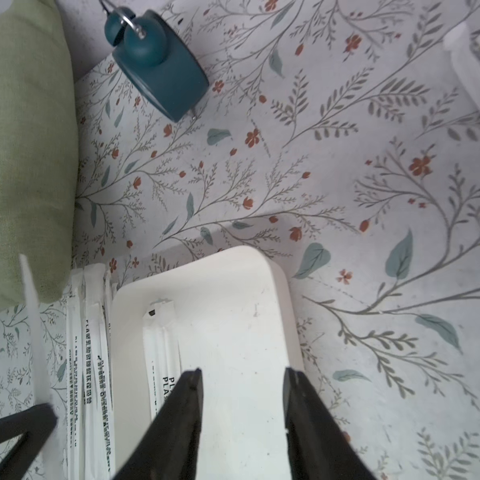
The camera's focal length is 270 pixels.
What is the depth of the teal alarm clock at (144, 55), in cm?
24.5
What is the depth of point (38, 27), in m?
0.37
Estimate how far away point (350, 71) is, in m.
0.22
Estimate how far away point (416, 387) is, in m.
0.17
